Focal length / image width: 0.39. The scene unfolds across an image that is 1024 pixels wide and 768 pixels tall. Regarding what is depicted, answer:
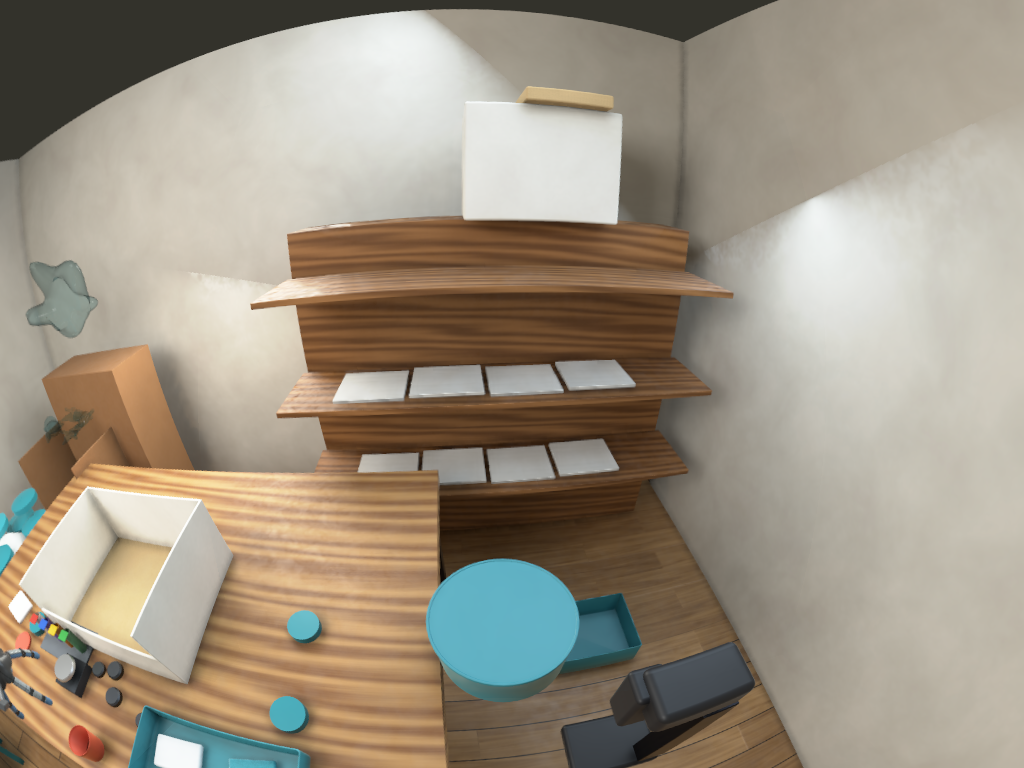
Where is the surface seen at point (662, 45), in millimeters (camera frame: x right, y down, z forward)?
(768, -1727, 1423)

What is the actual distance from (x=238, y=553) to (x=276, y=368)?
1.247m

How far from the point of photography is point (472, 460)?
1660 mm

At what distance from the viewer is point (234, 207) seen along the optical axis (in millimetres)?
1526

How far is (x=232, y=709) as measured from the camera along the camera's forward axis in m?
0.539

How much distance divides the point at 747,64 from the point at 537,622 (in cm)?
205.0

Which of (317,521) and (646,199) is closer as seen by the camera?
(317,521)

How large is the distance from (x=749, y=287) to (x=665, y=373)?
51.1 cm

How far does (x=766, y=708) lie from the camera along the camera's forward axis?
1026 millimetres

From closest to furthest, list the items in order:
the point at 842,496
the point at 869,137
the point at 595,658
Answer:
the point at 869,137 → the point at 842,496 → the point at 595,658

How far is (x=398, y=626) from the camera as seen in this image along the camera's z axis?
84.1 centimetres

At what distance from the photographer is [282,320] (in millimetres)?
1840

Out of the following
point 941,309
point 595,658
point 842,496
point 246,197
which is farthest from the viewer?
point 246,197

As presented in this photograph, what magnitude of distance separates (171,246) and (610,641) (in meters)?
2.933

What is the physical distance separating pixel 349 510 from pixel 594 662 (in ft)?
3.644

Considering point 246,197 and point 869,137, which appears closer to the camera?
point 869,137

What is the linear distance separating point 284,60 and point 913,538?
117.68 inches

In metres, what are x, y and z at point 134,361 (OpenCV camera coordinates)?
(-1.954, -0.116, 1.415)

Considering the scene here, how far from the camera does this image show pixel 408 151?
1574mm

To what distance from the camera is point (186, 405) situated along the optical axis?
6.391ft

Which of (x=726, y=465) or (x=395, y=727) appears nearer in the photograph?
(x=395, y=727)

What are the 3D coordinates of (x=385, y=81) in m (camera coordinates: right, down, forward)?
(-0.576, -1.376, 1.394)

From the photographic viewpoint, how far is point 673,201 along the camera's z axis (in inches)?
72.23
